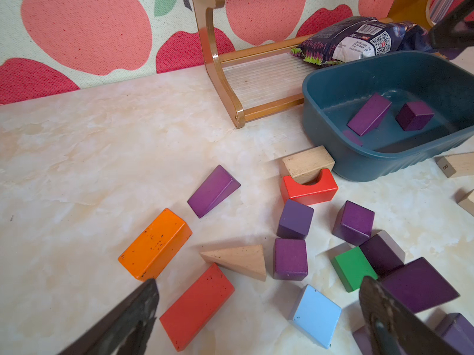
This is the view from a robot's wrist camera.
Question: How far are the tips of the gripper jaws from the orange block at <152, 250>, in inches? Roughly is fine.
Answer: 5 inches

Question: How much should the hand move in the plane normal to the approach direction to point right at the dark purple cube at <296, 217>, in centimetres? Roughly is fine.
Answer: 4 centimetres to the right; 4 centimetres down

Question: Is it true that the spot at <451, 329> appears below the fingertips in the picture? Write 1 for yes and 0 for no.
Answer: 1

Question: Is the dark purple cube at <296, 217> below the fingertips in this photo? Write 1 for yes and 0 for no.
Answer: 0

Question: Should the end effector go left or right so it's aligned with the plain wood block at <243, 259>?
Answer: left

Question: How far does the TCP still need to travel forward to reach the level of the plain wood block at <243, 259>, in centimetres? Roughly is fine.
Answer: 7 centimetres

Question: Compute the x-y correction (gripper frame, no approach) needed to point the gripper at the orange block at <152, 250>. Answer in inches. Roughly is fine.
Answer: 4 inches to the left; 2 inches down

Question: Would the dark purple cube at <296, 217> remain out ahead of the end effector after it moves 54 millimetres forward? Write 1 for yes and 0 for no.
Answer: 1

